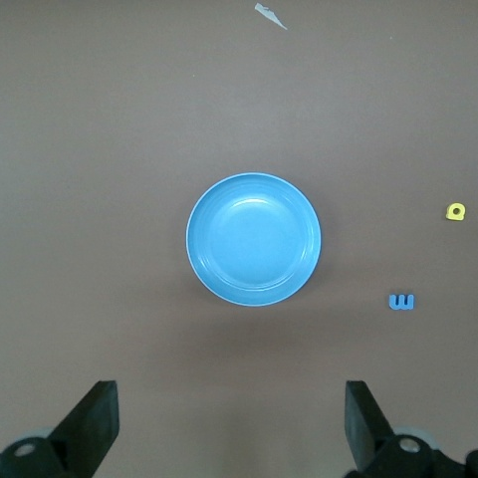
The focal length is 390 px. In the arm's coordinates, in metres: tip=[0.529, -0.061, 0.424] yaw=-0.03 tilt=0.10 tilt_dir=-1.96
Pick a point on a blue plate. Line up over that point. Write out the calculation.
Blue plate: at (254, 239)
Spot straight below the gripper: (259, 234)
Error right in the picture ≈ -0.008 m
Error up in the picture ≈ -0.007 m
Picture right, in the arm's axes = (cos(yaw), sin(yaw)) = (cos(-0.03), sin(-0.03)) = (1.000, -0.030)
Picture up, in the arm's axes = (-sin(yaw), cos(yaw)) = (0.030, 1.000)
Move = error right * picture right + error up * picture up = -0.008 * (1.000, -0.030) + (-0.007) * (0.030, 1.000) = (-0.008, -0.007) m
New position = tip + move = (0.529, -0.061) + (-0.008, -0.007) = (0.521, -0.068) m
Length of the move = sqrt((-0.008)^2 + (-0.007)^2) = 0.011 m
Lined up before the move (within 0.02 m)? 0.011 < 0.02, so yes
